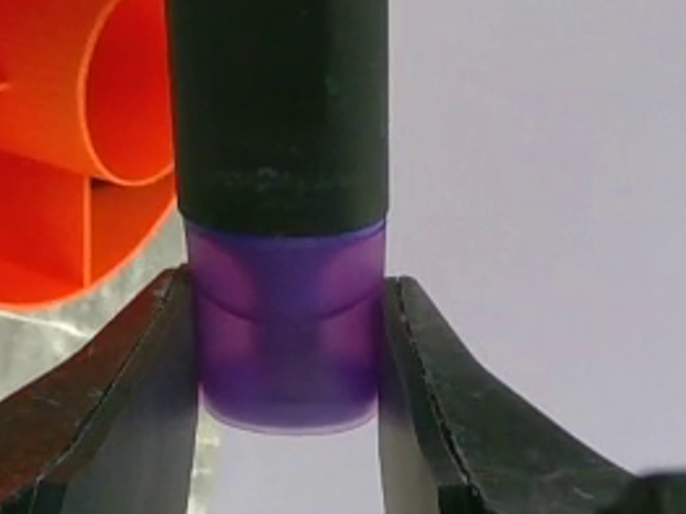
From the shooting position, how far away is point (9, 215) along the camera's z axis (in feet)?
1.054

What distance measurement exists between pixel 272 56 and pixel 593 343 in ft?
1.392

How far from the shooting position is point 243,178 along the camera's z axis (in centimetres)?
12.4

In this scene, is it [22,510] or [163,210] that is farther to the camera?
[163,210]

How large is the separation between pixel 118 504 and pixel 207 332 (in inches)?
1.99

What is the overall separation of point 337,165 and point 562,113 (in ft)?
1.354

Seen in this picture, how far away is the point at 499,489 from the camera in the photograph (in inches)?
2.99

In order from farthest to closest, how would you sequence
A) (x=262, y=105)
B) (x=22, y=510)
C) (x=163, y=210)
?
(x=163, y=210) > (x=262, y=105) > (x=22, y=510)

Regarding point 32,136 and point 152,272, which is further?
point 152,272

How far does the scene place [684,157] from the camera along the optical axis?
49.1 centimetres

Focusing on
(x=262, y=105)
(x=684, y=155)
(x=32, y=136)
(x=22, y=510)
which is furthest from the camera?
(x=684, y=155)

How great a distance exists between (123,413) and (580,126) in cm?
44.9

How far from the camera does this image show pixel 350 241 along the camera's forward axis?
13.0 cm

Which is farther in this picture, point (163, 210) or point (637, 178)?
point (637, 178)

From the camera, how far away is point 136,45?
311mm

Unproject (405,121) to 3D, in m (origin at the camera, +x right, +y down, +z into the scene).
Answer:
(0.034, -0.074, 0.554)

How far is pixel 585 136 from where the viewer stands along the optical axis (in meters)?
0.511

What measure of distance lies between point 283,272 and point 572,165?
0.408 metres

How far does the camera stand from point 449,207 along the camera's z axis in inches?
21.50

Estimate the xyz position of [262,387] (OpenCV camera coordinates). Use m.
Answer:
(-0.011, 0.017, 0.136)

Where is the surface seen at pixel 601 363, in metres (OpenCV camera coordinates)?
(0.127, 0.052, 0.514)

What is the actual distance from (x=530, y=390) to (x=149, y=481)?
0.448 metres

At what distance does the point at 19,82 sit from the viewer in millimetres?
265
